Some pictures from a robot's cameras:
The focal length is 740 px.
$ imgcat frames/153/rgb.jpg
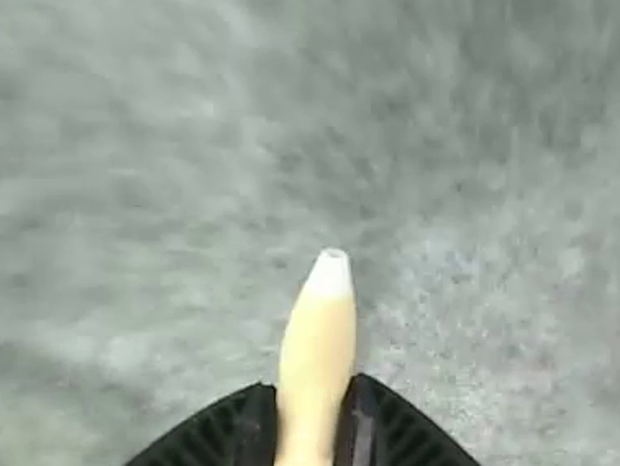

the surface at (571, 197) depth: 15 cm
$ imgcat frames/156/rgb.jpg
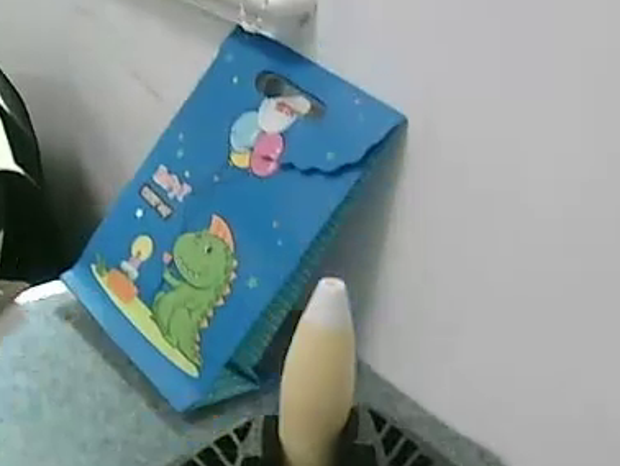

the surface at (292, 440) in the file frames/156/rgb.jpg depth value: 12 cm
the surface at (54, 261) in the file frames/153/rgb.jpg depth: 17 cm
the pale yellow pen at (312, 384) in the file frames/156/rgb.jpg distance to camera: 12 cm
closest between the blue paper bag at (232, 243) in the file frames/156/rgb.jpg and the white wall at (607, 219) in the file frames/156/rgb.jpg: The white wall
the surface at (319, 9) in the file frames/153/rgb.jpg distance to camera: 15 cm
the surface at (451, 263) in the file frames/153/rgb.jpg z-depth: 16 cm
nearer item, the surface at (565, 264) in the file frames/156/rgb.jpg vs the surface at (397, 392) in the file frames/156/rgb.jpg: The surface at (565, 264) in the file frames/156/rgb.jpg
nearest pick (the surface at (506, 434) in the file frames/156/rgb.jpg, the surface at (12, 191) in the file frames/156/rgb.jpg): The surface at (506, 434) in the file frames/156/rgb.jpg
